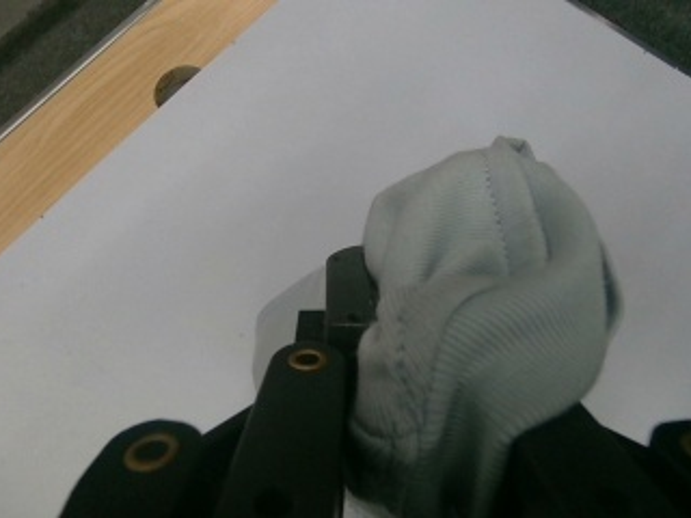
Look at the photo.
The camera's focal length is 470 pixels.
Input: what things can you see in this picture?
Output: grey fabric, black gripper, white sheet, wood surface, dark carpet
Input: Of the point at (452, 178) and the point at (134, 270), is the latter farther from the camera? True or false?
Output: True.
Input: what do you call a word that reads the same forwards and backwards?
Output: a palindrome
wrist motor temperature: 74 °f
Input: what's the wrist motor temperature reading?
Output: the wrist motor temperature is 74 °f.
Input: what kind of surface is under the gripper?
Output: it's a white sheet lying over a light wooden surface.
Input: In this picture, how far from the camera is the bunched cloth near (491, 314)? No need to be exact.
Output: 0.07 metres.
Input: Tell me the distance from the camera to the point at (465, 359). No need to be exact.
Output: 0.07 metres.
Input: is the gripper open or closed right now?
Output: closed on something
